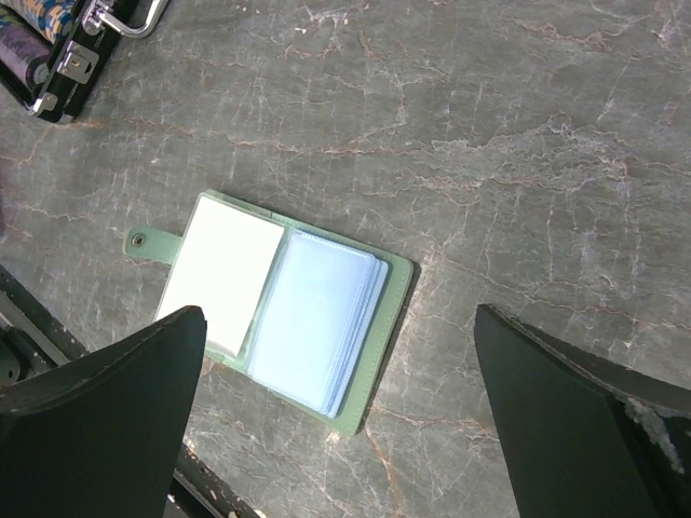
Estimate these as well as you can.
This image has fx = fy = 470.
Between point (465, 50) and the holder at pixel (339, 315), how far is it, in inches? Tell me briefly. Around 6 inches, point to point.
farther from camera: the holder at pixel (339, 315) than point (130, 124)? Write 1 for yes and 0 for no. 0
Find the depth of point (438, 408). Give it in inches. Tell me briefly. I'd estimate 10 inches.
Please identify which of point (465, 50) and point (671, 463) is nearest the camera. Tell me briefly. The nearer one is point (671, 463).
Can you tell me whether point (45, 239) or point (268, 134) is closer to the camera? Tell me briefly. That would be point (268, 134).
